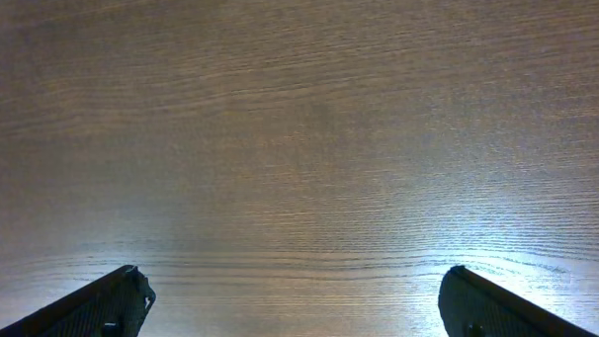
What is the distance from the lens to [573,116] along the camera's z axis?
0.26 m

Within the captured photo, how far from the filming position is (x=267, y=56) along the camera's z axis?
0.28 m

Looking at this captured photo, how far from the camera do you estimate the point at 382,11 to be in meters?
0.26

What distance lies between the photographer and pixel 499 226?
0.28m

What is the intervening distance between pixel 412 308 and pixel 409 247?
0.203 feet

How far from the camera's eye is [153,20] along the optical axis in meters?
0.28

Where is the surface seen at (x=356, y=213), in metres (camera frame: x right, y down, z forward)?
(0.052, 0.041, 0.294)

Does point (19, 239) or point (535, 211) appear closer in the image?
point (535, 211)

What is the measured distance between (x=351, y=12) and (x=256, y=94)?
0.343 feet

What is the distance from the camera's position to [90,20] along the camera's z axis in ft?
0.95

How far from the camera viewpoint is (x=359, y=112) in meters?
0.28

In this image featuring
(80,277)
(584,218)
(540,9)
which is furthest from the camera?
(80,277)

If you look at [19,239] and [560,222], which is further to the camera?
[19,239]

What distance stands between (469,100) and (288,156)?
15.9 cm

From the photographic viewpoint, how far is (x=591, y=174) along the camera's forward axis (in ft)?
0.87

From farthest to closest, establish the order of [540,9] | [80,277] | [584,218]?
1. [80,277]
2. [584,218]
3. [540,9]

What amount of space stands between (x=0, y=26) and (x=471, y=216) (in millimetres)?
479

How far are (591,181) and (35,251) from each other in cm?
54.5

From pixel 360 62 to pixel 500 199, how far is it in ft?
0.55

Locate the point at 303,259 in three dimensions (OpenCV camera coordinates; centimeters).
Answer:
(0.4, 8.7, 30.9)

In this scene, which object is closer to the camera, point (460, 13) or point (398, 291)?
point (460, 13)

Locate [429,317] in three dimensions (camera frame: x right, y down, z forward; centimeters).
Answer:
(12.2, 14.1, 30.5)

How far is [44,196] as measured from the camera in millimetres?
332
